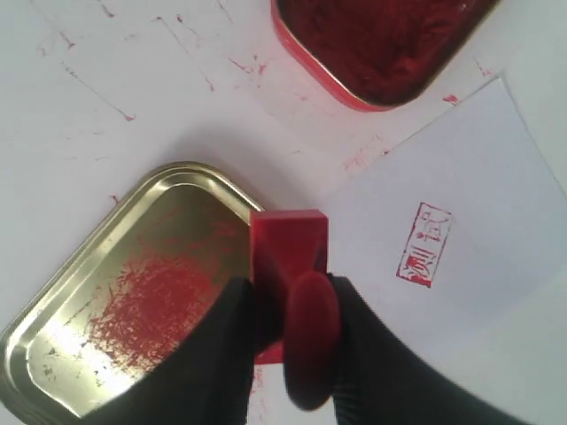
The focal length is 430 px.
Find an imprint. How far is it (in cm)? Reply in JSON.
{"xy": [425, 255], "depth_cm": 22.5}
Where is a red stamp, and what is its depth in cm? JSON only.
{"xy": [290, 243], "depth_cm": 11.7}
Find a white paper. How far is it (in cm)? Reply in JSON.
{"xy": [496, 177], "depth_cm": 23.0}
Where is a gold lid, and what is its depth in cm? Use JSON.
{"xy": [178, 213], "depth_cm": 20.2}
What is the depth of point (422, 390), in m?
0.07
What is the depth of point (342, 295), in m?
0.10
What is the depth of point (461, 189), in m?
0.23
